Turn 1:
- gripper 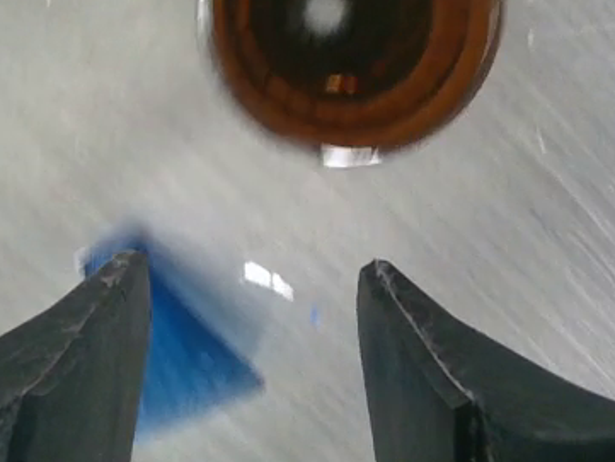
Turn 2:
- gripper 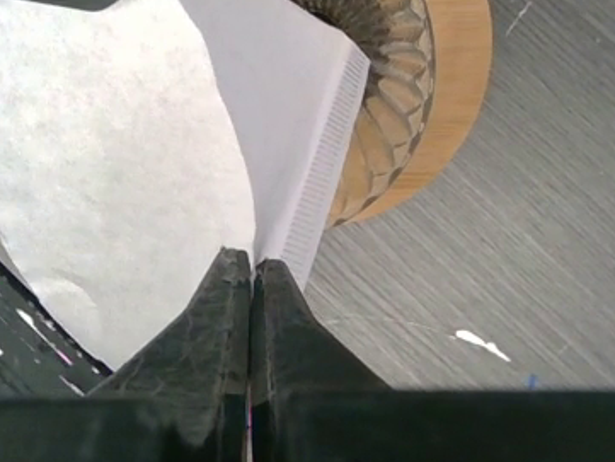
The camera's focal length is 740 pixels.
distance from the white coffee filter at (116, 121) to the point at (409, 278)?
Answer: 21 cm.
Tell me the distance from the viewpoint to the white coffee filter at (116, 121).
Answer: 17 cm.
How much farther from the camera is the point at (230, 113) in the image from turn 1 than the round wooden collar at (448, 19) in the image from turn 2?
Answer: 11 cm.
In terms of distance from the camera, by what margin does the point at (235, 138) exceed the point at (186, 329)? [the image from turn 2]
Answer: 6 cm.
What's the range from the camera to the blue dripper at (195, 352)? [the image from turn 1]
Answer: 33 cm.
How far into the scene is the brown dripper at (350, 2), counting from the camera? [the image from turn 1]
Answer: 33 cm.
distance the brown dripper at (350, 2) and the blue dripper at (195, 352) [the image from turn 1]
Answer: 17 cm.
